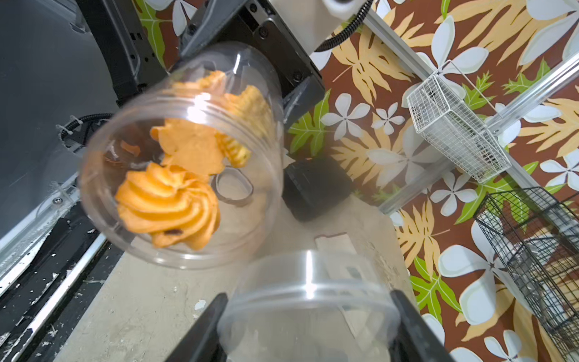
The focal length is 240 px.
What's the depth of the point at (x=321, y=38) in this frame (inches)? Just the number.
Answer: 7.3
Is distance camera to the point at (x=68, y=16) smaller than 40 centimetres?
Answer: no
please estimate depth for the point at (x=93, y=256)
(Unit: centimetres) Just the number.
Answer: 34.6
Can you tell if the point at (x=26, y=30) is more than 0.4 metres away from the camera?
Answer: yes
